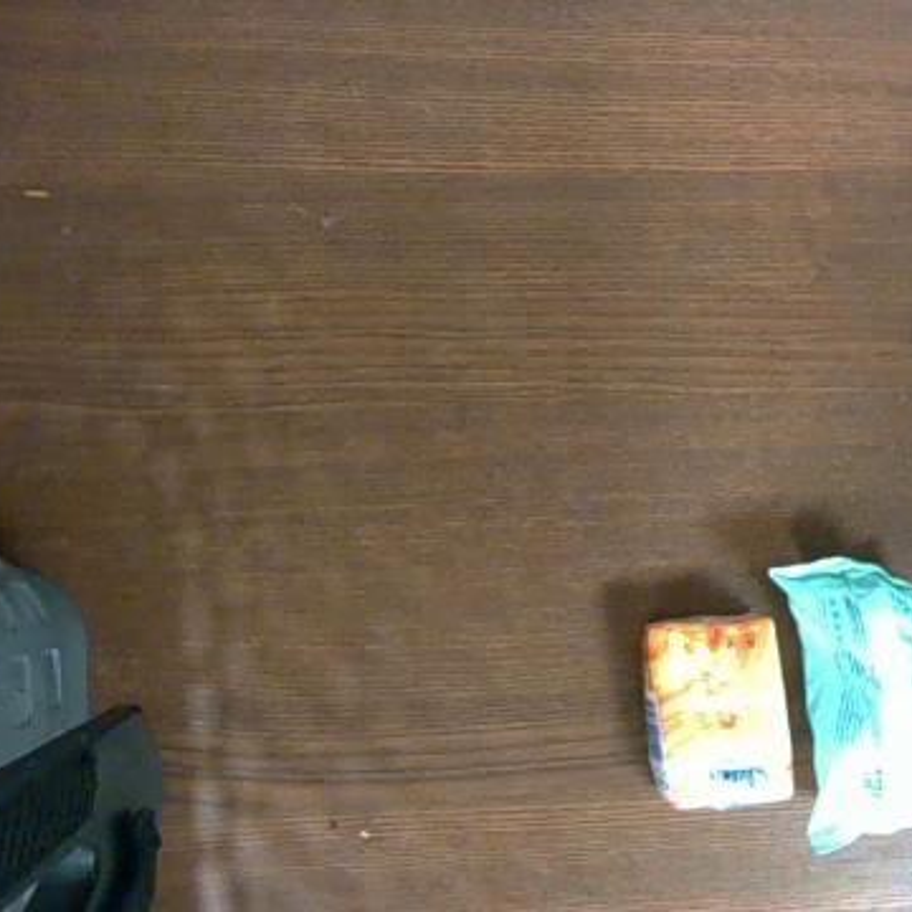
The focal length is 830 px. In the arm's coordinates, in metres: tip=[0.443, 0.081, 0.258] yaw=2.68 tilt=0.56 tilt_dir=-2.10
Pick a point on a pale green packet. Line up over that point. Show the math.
Pale green packet: at (885, 682)
Going straight down, the gripper lands at: (540, 595)
Offset right in the image ≈ 0.135 m
Offset up in the image ≈ -0.030 m
Image right, in the arm's axes = (cos(yaw), sin(yaw)) = (cos(2.68), sin(2.68)) = (-0.895, 0.445)
Image up, in the arm's axes = (-sin(yaw), cos(yaw)) = (-0.445, -0.895)
Move = offset right * image right + offset up * image up = 0.135 * (-0.895, 0.445) + (-0.030) * (-0.445, -0.895) = (-0.107, 0.087) m
New position = tip + move = (0.443, 0.081) + (-0.107, 0.087) = (0.336, 0.168) m
Distance to move = sqrt((-0.107)^2 + 0.087^2) = 0.138 m
Lined up before moving (within 0.02 m)? 0.138 >= 0.02, so no
